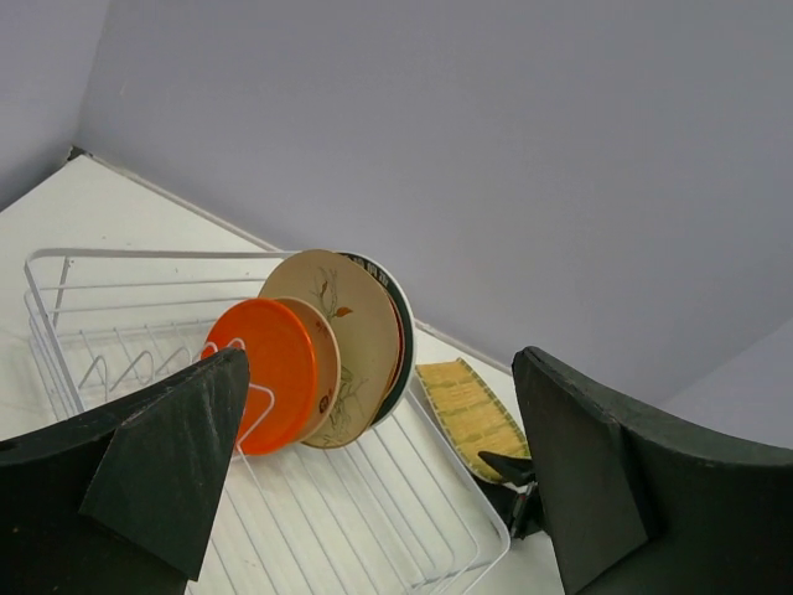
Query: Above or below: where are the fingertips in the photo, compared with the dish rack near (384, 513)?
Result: Above.
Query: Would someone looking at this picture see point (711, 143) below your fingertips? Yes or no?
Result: No.
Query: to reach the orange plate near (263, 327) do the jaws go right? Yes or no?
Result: No.
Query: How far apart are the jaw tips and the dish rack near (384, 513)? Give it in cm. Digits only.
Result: 44.5
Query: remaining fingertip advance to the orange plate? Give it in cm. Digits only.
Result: 19.4
